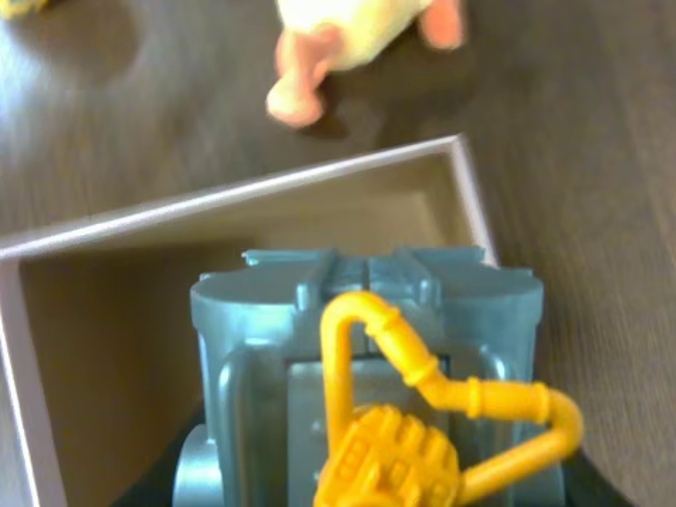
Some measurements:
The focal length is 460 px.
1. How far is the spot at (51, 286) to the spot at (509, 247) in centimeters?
Looks like 24.2 cm.
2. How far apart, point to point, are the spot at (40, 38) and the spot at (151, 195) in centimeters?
My estimate is 12.4 cm.
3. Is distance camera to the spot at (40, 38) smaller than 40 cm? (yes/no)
Yes
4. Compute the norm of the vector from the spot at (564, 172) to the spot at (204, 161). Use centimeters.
It comes to 22.3 cm.
